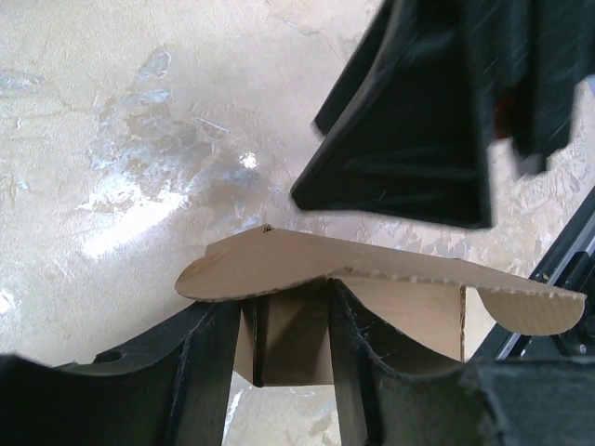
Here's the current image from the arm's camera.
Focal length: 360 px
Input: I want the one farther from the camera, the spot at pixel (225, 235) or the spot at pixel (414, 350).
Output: the spot at pixel (225, 235)
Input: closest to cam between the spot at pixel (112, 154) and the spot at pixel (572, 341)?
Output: the spot at pixel (112, 154)
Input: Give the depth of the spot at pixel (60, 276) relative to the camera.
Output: 19.2 cm
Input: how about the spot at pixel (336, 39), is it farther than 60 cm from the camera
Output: no
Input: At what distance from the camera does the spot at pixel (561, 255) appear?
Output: 41.6 cm
